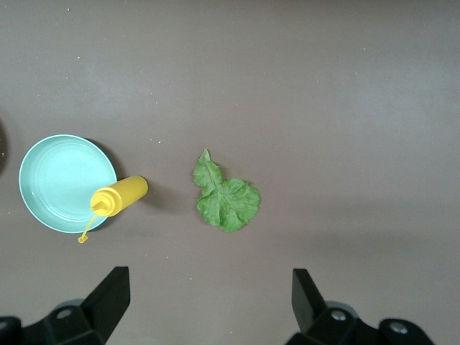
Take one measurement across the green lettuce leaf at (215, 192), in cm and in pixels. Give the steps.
Actual size ≈ 14.2 cm
Edge pixels: (194, 176), (249, 219)
Size in pixels = √((249 − 194)² + (219 − 176)²) = 70 px
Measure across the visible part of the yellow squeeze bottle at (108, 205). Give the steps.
Actual size ≈ 4.6 cm
Edge pixels: (96, 190), (115, 214)
Size in pixels = √((115 − 96)² + (214 − 190)²) = 31 px
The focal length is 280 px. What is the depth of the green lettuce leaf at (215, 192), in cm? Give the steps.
Depth = focal length × actual size ÷ size in pixels = 280 × 14.2 ÷ 70 = 56.8 cm
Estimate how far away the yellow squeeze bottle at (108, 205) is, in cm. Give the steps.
Depth = focal length × actual size ÷ size in pixels = 280 × 4.6 ÷ 31 = 41.5 cm
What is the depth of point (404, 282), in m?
0.576
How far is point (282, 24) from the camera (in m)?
0.512
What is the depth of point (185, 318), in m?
0.606
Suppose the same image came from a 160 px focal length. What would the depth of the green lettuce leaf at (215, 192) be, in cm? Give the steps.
Depth = focal length × actual size ÷ size in pixels = 160 × 14.2 ÷ 70 = 32.5 cm
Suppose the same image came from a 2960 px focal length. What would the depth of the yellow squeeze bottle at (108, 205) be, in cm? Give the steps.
Depth = focal length × actual size ÷ size in pixels = 2960 × 4.6 ÷ 31 = 439.2 cm
